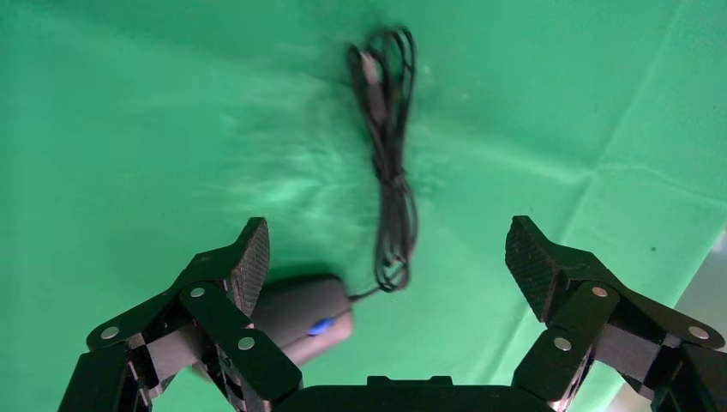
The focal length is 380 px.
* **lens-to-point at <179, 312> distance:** 10.0 cm
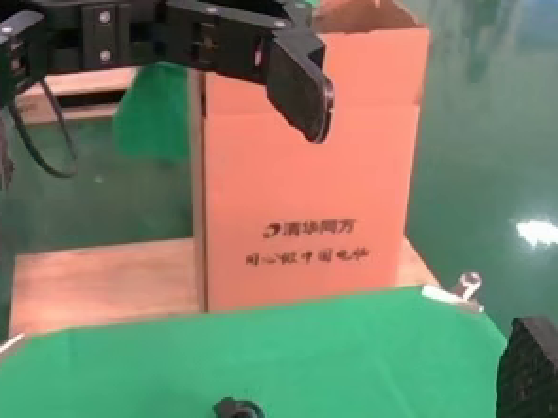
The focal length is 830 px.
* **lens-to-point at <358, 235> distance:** 168.8 cm
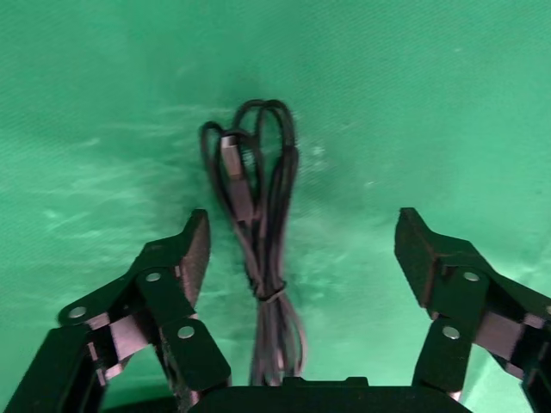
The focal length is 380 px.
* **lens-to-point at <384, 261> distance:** 17.7 cm
